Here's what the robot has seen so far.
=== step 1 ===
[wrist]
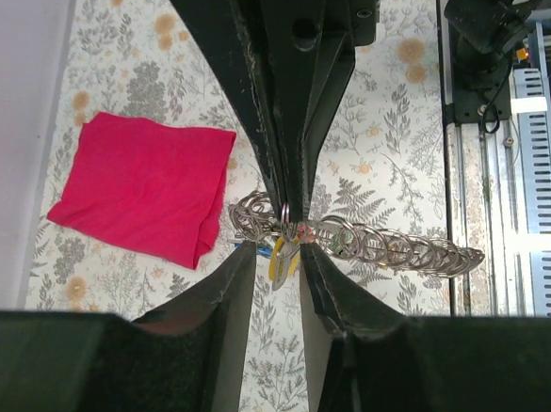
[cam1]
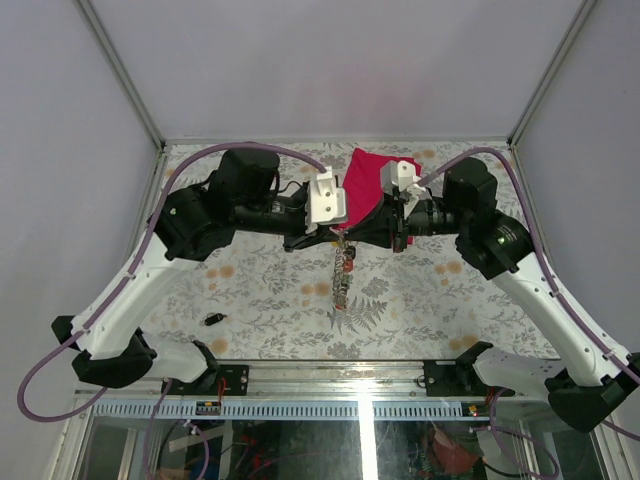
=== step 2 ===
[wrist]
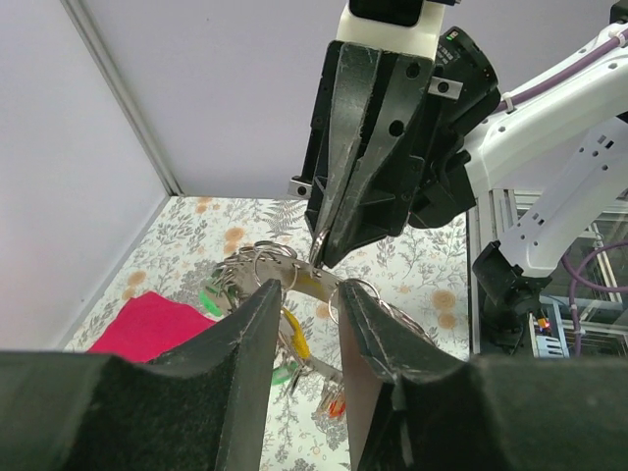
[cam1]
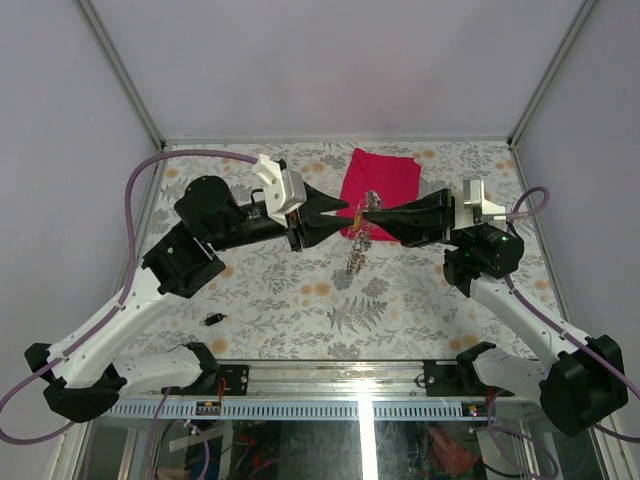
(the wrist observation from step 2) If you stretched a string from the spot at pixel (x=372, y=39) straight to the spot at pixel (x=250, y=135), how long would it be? Just about 66.7 cm.
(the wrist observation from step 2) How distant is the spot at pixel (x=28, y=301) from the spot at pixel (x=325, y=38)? Just about 69.5 cm.
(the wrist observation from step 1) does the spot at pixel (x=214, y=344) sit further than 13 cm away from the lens Nope
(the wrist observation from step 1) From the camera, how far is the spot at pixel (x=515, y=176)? I'd say 46.7 cm.
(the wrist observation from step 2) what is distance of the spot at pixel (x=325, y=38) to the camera It's roughly 65.9 cm from the lens.
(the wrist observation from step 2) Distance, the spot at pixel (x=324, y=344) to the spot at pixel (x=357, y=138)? 48.1 cm or so.
